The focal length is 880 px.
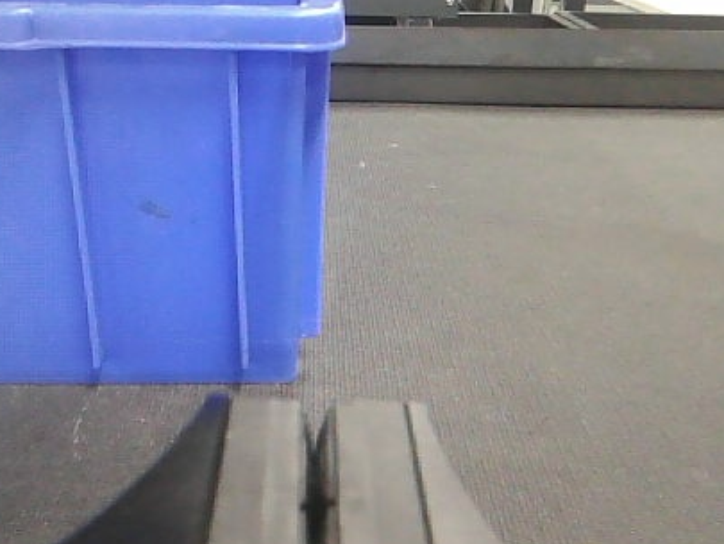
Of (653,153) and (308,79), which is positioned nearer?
(308,79)

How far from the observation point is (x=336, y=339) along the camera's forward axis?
1.510ft

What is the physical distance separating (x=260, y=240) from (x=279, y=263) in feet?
0.05

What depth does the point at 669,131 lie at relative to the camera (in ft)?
3.01

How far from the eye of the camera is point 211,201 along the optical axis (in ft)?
1.19

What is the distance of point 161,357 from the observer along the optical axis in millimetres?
396

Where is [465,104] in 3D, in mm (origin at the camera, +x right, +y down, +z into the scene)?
(116, -188, 1004)

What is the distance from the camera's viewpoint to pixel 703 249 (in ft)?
2.02

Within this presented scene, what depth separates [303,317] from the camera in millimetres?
420

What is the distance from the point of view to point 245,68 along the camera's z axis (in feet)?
1.10

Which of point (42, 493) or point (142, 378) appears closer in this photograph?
point (42, 493)

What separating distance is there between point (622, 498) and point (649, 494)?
0.01m

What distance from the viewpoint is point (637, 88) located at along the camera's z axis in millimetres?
993

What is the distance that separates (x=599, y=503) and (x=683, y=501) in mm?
33

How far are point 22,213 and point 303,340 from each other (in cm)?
15.8

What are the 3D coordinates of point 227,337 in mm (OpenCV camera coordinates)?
(-60, 29, 394)

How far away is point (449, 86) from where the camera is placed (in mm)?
979

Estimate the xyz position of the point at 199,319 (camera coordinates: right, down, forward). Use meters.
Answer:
(-0.072, 0.021, 0.388)

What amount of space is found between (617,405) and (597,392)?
1.2 cm

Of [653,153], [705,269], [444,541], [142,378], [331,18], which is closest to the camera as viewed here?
[444,541]

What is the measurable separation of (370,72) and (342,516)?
2.975 feet

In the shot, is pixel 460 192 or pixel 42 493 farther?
pixel 460 192

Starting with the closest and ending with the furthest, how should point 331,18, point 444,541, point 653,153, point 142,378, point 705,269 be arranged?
point 444,541 < point 331,18 < point 142,378 < point 705,269 < point 653,153
